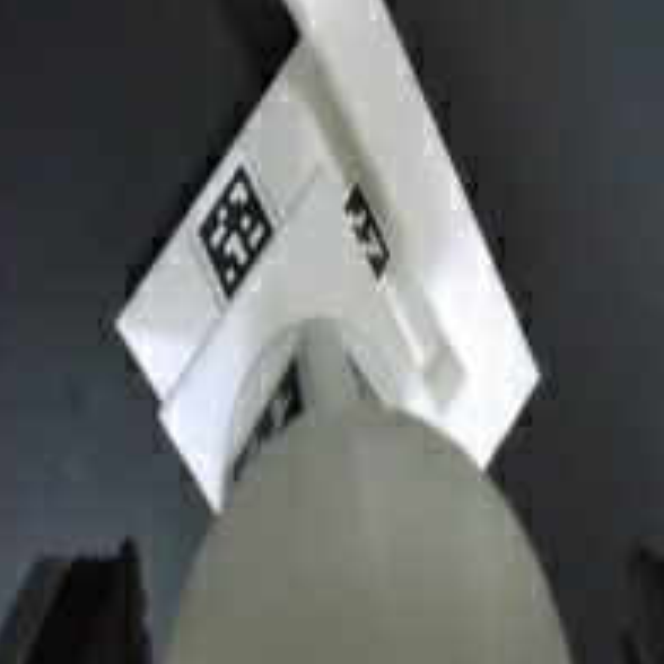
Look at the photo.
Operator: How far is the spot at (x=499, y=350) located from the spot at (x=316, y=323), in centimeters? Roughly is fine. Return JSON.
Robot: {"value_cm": 9}
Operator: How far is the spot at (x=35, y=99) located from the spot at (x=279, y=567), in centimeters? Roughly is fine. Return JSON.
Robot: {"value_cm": 16}
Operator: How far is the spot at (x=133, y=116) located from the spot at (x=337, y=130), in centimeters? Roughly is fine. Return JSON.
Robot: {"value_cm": 7}
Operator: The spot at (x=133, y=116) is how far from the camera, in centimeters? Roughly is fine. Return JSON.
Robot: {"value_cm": 19}
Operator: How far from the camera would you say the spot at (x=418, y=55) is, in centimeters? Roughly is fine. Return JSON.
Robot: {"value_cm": 20}
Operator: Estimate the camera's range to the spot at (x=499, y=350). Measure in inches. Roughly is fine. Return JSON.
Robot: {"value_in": 7}
